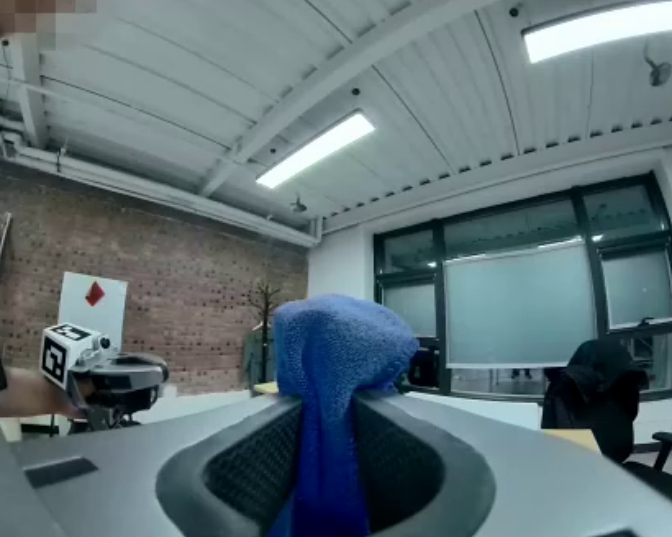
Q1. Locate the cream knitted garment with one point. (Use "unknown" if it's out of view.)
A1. unknown

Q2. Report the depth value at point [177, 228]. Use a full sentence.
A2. Along the camera's viewing axis, point [177, 228] is 266 centimeters out.

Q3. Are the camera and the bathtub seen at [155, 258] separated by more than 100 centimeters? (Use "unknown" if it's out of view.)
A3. unknown

